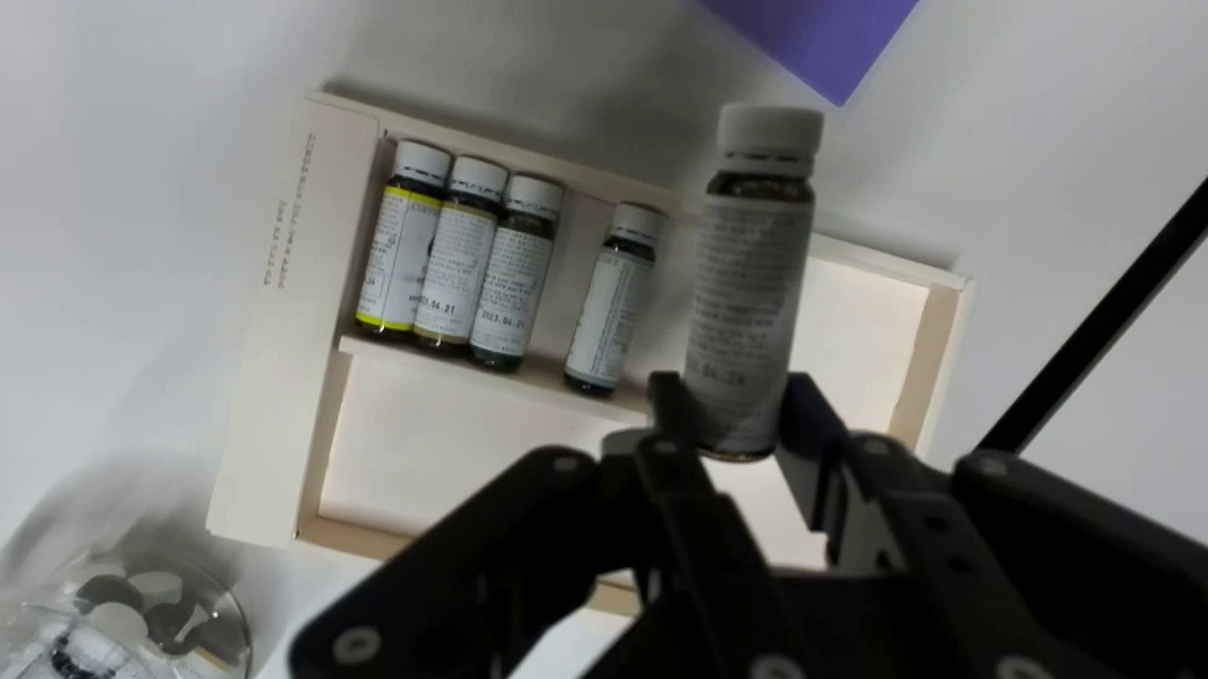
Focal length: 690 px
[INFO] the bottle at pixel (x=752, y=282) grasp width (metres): 0.025
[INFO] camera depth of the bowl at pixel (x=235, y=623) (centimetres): 30.8
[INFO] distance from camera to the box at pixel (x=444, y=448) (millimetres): 305
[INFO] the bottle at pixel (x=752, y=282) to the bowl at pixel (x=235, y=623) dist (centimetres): 28.6
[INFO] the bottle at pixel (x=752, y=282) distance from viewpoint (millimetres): 155
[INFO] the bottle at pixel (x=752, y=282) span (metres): 0.080
